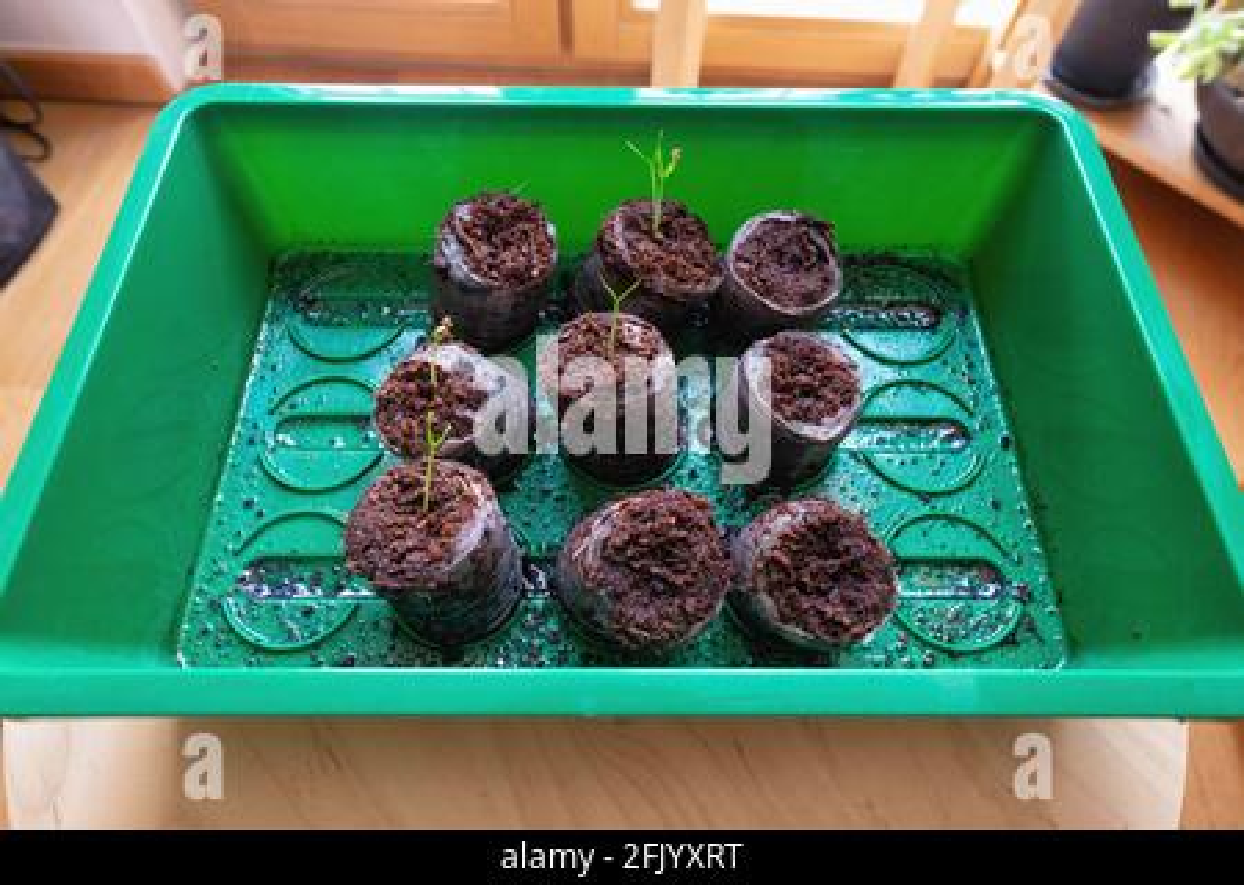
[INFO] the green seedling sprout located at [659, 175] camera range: 15.8 in
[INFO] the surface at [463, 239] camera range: 15.3 in
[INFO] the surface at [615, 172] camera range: 16.2 in
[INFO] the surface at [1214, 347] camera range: 17.6 in
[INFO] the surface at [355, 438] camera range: 15.7 in
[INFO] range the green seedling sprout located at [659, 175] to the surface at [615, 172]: 0.6 in
